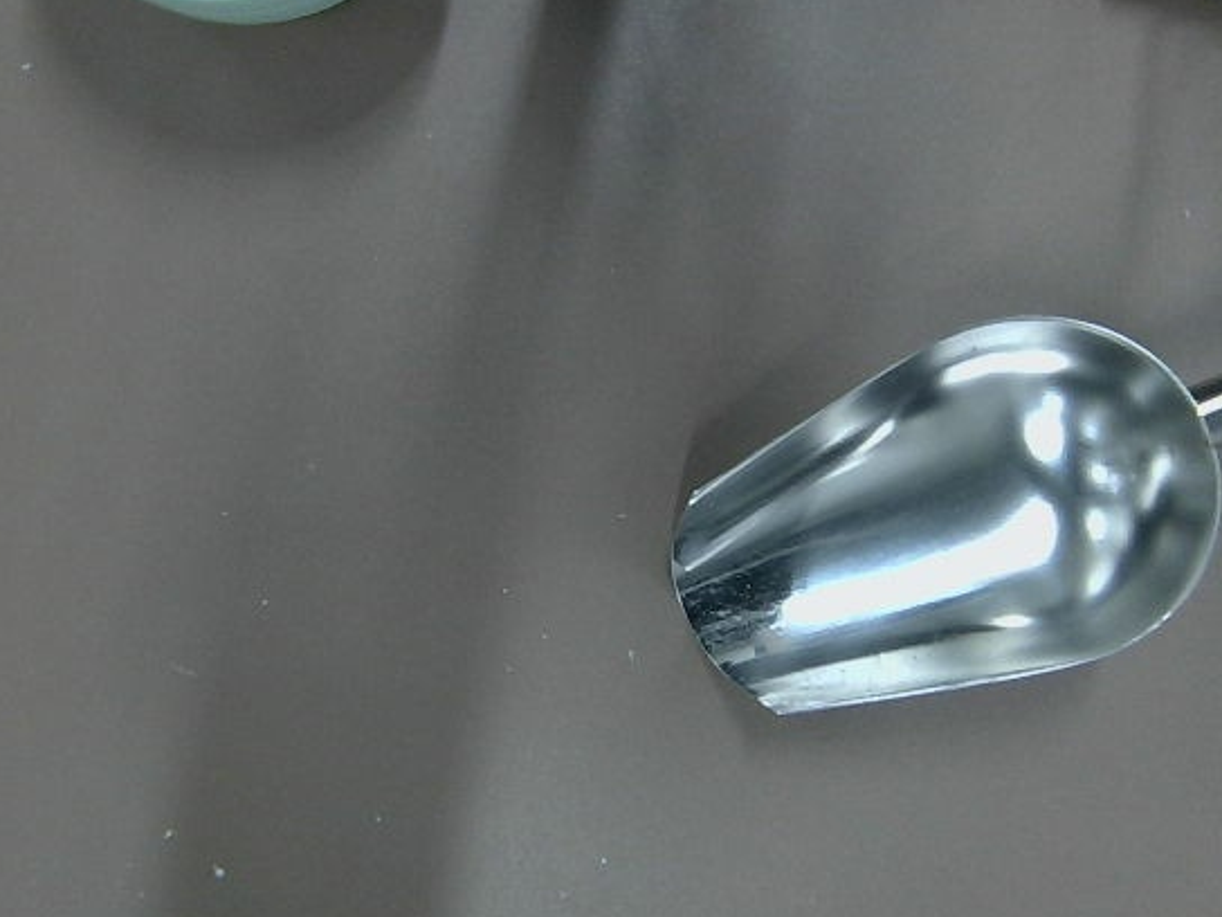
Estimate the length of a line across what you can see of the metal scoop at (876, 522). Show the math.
True size ≈ 15.2 cm
Edges: (674, 560), (1216, 461)
Apparent size = √((1216 − 674)² + (560 − 461)²) = 551 px
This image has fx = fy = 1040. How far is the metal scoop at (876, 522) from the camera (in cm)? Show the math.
Distance = focal length × true size / apparent size = 1040 × 15.2 / 551 = 28.7 cm
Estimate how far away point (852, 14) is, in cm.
33.4
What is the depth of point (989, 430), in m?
0.299
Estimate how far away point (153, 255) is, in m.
0.331
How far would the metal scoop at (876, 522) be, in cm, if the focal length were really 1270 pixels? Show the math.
Distance = focal length × true size / apparent size = 1270 × 15.2 / 551 = 35.0 cm
